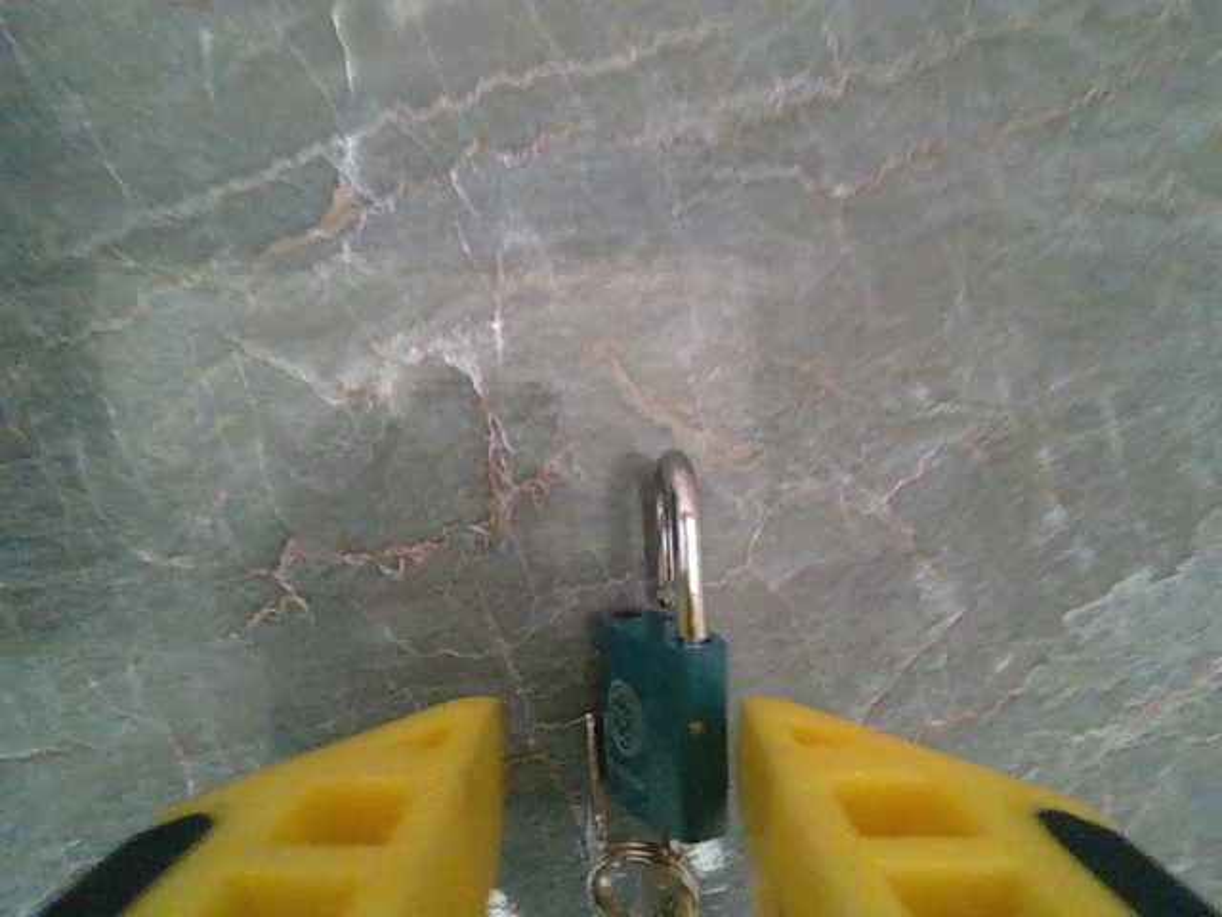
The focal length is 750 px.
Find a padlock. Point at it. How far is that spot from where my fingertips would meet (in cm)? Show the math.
Where the fingertips would meet: pixel (621, 733), depth: about 9.3 cm
Padlock: pixel (663, 755), depth: about 9.4 cm
Ahead = object depth - fingertip depth = 9.4 - 9.3 = 0.1 cm
Right of the fingertips: about 0.5 cm
Down from the fingertips: about 0.3 cm
Straight-line distance = sqrt(ahead^2 + right^2 + down^2) = sqrt(0.1^2 + 0.5^2 + 0.3^2) = 0.6 cm
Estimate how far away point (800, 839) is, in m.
0.064
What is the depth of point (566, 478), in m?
0.112
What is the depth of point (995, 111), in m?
0.128
